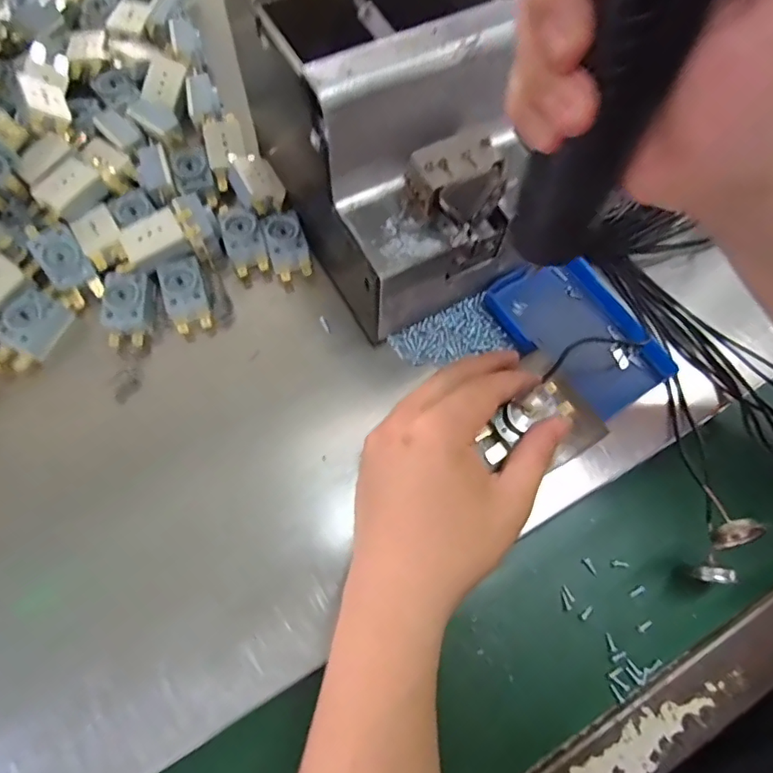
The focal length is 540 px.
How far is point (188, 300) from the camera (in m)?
0.343
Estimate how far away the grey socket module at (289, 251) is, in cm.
36.9
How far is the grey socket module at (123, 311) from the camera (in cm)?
34.6
